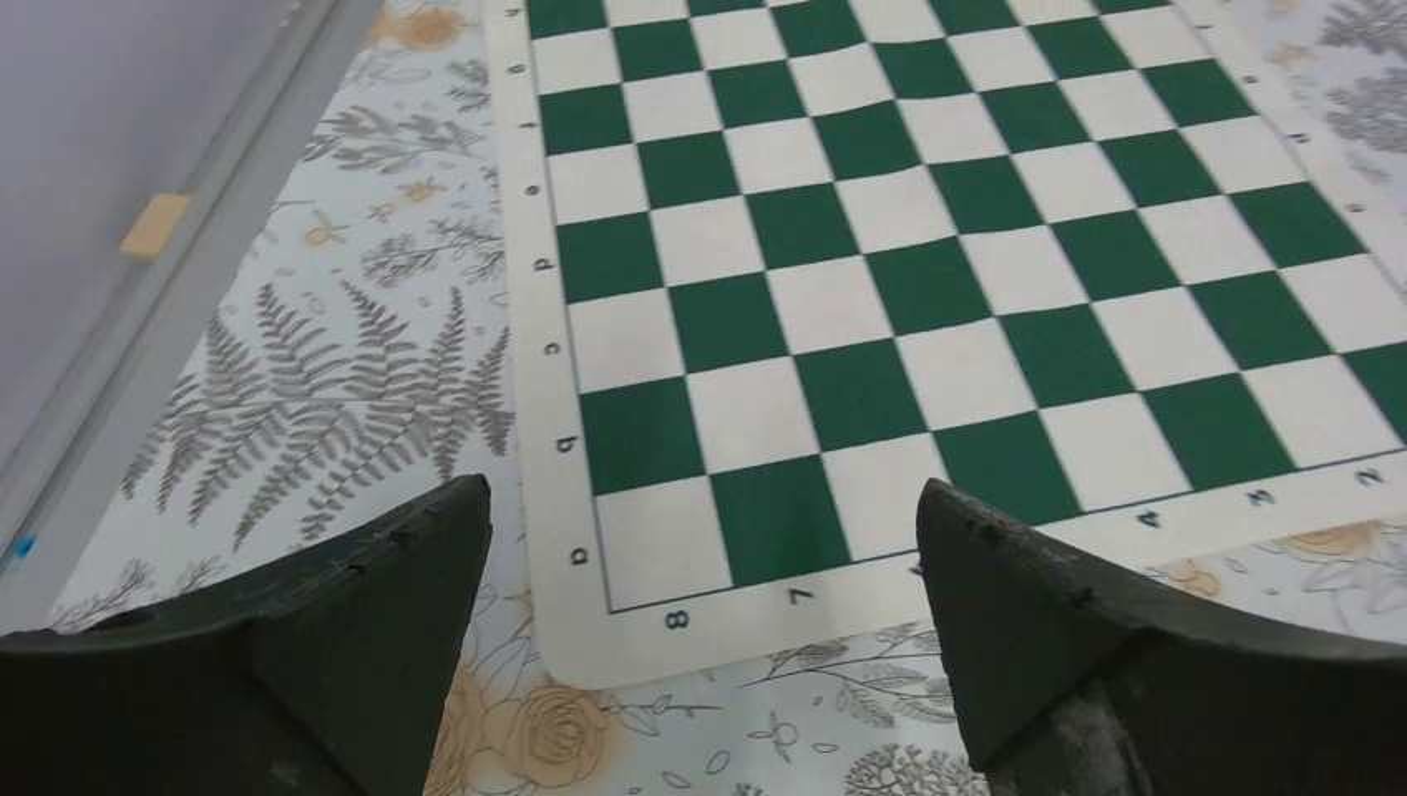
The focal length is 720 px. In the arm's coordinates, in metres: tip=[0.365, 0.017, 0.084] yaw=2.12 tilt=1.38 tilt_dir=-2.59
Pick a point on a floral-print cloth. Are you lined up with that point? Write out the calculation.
Floral-print cloth: at (339, 405)
Spot straight below the gripper: (701, 586)
Error right in the picture ≈ -0.125 m
Error up in the picture ≈ 0.061 m
Picture right, in the arm's axes = (cos(yaw), sin(yaw)) = (cos(2.12), sin(2.12)) = (-0.522, 0.853)
Picture up, in the arm's axes = (-sin(yaw), cos(yaw)) = (-0.853, -0.522)
Move = error right * picture right + error up * picture up = -0.125 * (-0.522, 0.853) + 0.061 * (-0.853, -0.522) = (0.013, -0.138) m
Goal = tip + move = (0.365, 0.017) + (0.013, -0.138) = (0.378, -0.121) m
Length of the move = sqrt(0.013^2 + (-0.138)^2) = 0.139 m
Lined up (within 0.02 m)? 0.139 >= 0.02, so no
